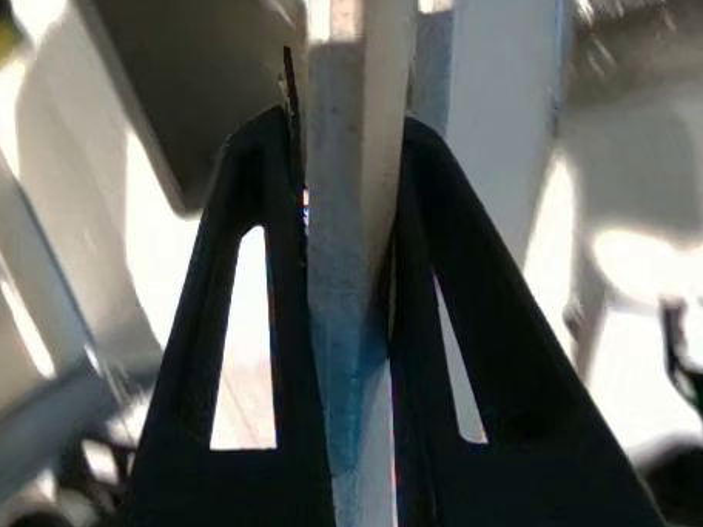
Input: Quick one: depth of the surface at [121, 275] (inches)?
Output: 31.5
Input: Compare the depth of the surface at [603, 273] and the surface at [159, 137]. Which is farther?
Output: surface at [159, 137]
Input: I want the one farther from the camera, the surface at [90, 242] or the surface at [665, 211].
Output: surface at [90, 242]
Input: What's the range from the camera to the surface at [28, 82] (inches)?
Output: 31.6
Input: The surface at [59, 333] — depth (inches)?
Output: 33.5
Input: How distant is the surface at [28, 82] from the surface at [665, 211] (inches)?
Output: 21.2
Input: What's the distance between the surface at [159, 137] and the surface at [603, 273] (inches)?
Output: 15.6
